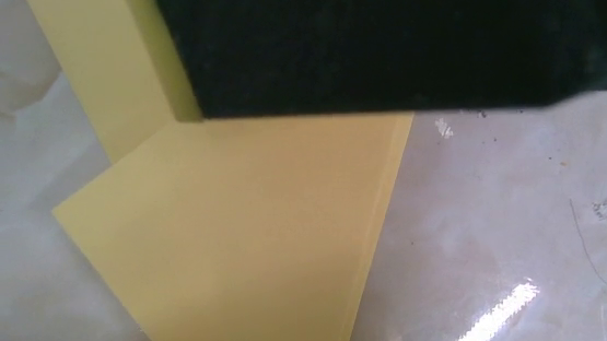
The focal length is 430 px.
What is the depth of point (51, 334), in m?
0.104
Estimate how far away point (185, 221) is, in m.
0.113
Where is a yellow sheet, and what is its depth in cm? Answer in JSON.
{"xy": [232, 232], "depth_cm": 11.5}
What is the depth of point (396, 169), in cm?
12.9
